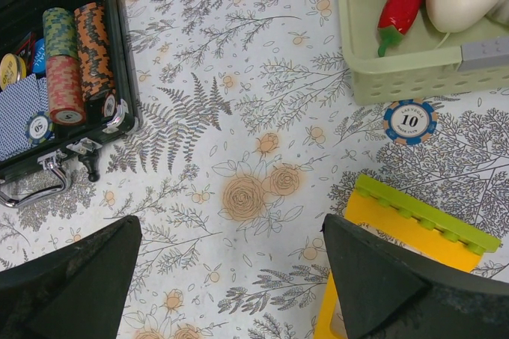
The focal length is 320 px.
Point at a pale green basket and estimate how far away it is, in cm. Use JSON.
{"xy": [409, 67], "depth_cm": 20.1}
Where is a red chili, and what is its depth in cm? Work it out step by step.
Location: (398, 28)
Endpoints: (379, 19), (407, 31)
Apparent size = √((407 − 379)² + (31 − 19)²) = 30 px
Actual size ≈ 2.4 cm
Depth = focal length × actual size ÷ apparent size = 320 × 2.4 ÷ 30 = 25.6 cm
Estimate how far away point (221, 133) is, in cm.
32.3
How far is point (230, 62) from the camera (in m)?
0.335
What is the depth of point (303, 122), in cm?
29.7
